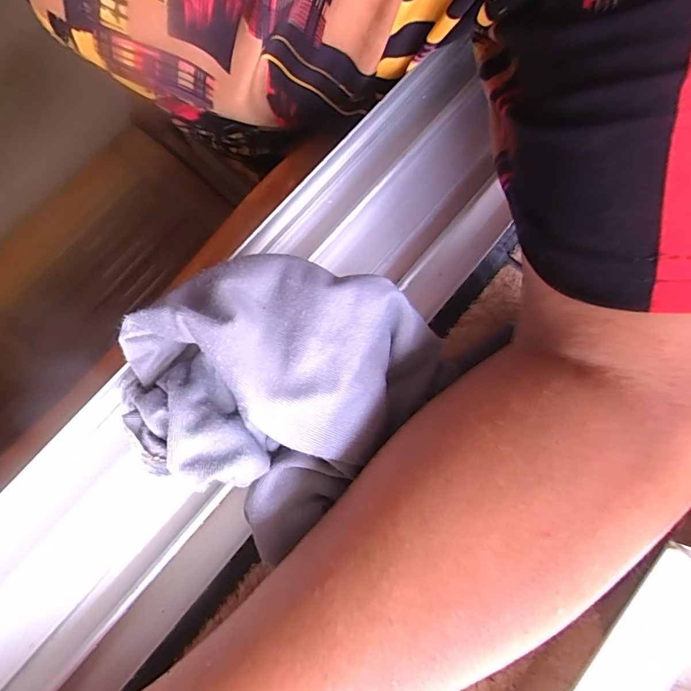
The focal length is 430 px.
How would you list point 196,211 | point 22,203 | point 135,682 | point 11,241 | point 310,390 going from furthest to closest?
point 22,203 > point 11,241 > point 196,211 > point 135,682 > point 310,390

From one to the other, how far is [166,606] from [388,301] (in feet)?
0.530

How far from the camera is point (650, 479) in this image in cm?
11.9

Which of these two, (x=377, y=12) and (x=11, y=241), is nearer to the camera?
(x=377, y=12)

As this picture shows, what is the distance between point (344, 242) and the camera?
0.204 meters

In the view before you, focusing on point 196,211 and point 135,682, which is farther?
point 196,211

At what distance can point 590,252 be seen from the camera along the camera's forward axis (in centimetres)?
12.8

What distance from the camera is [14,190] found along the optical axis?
1.474 metres

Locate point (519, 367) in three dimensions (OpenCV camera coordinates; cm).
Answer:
(5.8, 0.7, 14.4)

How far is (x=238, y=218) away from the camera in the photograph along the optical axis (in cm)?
25.8

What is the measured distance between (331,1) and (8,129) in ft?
6.025

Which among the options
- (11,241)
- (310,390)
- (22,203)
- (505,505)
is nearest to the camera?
(505,505)

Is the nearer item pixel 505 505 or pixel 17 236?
pixel 505 505

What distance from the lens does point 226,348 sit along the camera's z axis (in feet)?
0.458

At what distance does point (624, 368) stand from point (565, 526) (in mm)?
47

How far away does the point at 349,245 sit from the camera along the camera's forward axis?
0.668 ft

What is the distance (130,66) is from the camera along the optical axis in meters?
0.252

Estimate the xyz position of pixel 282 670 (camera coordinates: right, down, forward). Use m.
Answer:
(-0.018, 0.093, 0.124)

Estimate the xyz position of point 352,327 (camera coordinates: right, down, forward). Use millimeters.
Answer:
(2, -6, 155)

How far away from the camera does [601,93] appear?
116 millimetres

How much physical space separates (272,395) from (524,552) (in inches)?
3.42

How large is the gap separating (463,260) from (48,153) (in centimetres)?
178.6

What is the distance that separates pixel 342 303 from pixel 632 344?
89 millimetres
